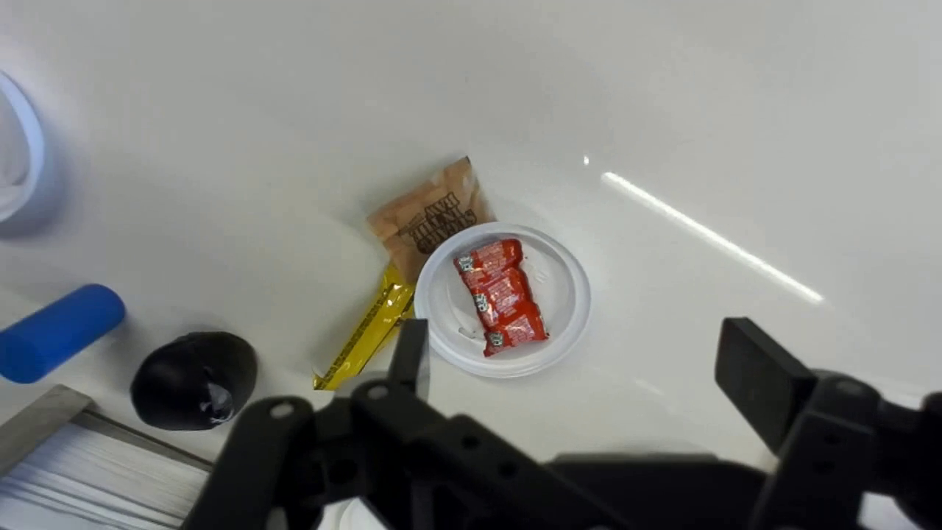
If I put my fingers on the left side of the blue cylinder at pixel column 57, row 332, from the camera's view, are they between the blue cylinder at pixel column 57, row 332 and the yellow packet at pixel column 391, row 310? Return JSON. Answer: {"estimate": "no"}
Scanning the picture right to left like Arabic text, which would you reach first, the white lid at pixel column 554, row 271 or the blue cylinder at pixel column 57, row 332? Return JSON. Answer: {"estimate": "the white lid"}
